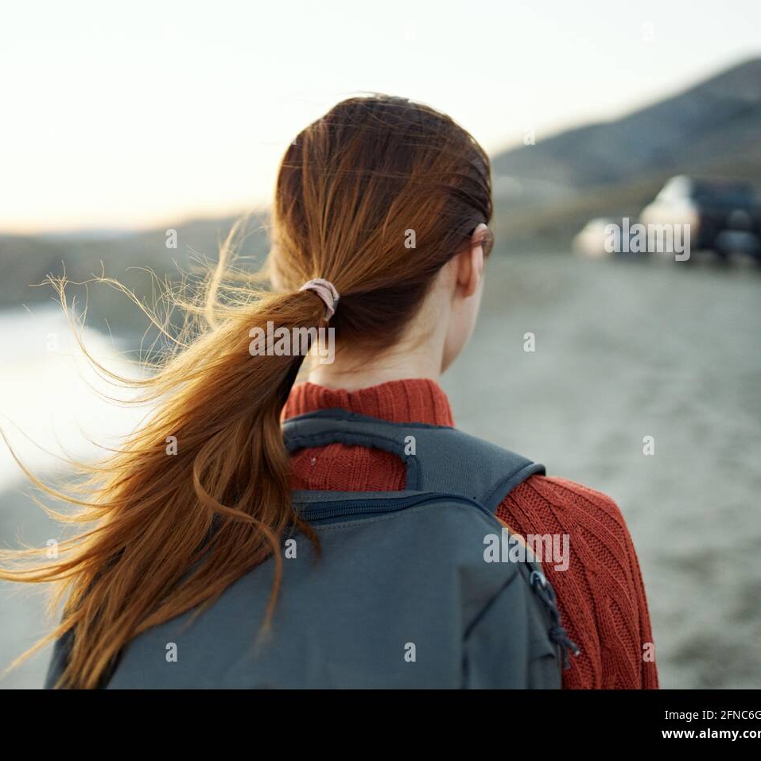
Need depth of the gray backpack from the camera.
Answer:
82 cm.
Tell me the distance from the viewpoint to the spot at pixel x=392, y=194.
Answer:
98 cm.
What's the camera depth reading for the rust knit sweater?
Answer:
88 cm.
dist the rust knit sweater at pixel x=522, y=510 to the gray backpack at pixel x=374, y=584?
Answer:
14 cm.
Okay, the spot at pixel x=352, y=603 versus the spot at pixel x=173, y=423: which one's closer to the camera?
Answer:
The spot at pixel x=352, y=603.
